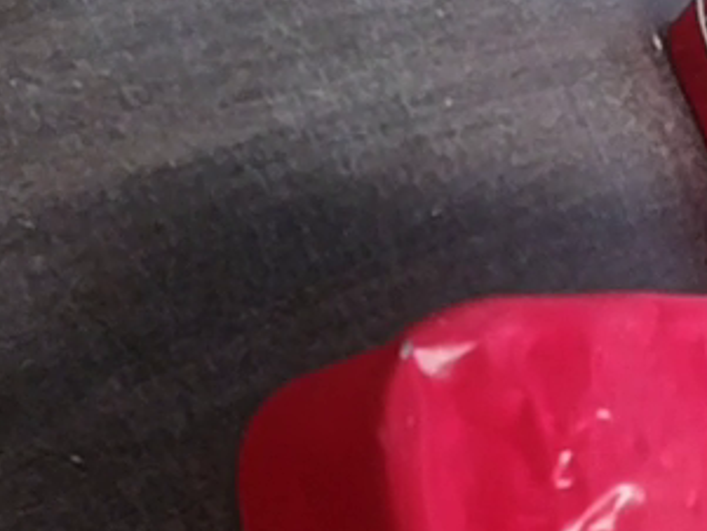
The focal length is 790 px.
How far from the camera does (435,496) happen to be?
0.09m

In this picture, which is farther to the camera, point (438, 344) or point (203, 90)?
point (203, 90)

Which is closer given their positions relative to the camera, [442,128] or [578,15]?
[442,128]

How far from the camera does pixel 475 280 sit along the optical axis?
18.5 cm

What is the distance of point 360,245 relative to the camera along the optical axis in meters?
0.17

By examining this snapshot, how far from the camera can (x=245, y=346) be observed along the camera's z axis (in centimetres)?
15.4

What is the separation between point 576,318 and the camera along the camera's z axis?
11.1cm

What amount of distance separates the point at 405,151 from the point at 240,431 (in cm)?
7.7

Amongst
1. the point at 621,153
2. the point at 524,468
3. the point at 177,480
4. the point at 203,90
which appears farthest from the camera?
the point at 621,153

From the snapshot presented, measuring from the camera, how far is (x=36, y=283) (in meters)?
0.14

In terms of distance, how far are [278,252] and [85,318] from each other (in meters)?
0.04

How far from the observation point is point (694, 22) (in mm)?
239

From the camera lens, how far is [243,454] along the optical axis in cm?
14.2

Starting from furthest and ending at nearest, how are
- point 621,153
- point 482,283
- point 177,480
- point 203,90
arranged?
point 621,153 → point 482,283 → point 203,90 → point 177,480

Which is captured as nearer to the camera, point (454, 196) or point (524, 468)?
point (524, 468)

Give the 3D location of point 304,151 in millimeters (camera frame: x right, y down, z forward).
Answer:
(-11, -25, 172)

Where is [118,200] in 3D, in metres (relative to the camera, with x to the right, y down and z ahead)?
(-0.046, -0.013, 0.150)

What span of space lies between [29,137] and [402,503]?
0.332 feet

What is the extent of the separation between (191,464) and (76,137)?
6.6 cm

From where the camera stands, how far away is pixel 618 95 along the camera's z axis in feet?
0.76

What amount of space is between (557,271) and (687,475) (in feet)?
0.31

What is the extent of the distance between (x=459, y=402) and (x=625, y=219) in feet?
0.45

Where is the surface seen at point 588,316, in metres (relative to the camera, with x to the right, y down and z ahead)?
(0.034, 0.007, 0.112)
